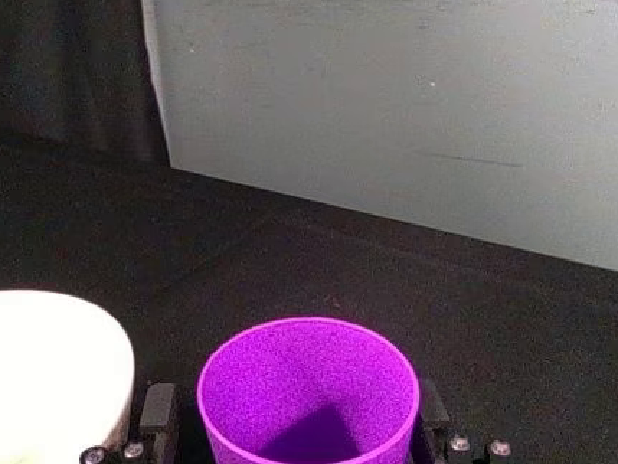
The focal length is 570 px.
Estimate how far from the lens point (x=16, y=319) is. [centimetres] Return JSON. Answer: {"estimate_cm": 22.7}
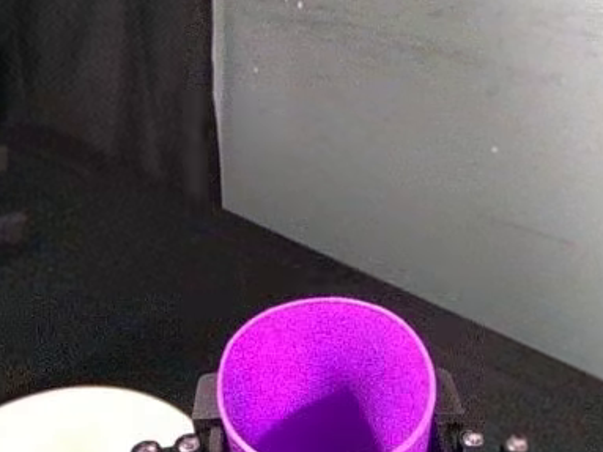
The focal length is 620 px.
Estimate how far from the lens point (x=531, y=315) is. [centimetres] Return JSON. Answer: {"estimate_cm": 80.0}
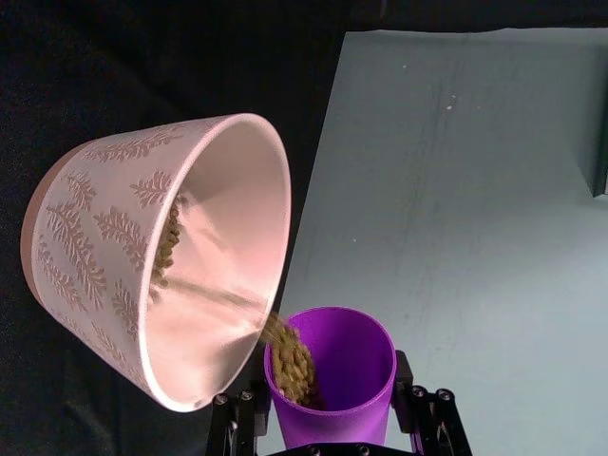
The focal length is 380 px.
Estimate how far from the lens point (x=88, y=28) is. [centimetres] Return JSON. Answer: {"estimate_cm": 16.6}
